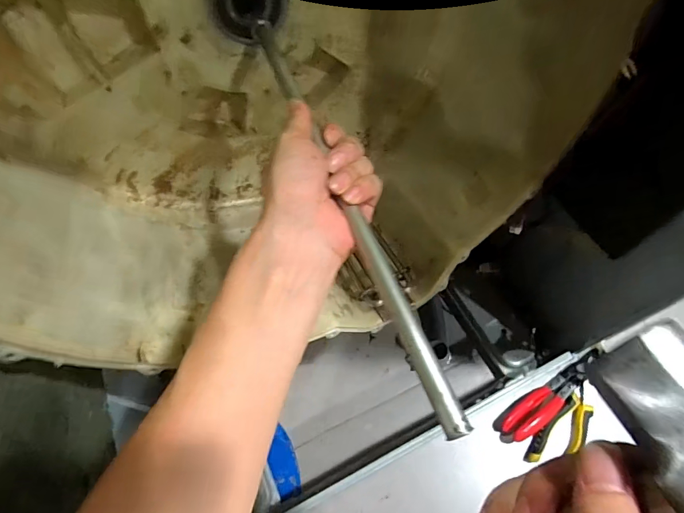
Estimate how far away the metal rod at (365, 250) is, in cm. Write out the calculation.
Endpoints: (254, 23), (463, 437)
Actual span ≈ 33.1 cm
Span in pixels = √((463 - 254)² + (437 - 23)²) = 464 px
Focal length ≈ 400 px
Distance = focal length · actual span / span in pixels = 400 · 33.1 / 464 = 28.5 cm
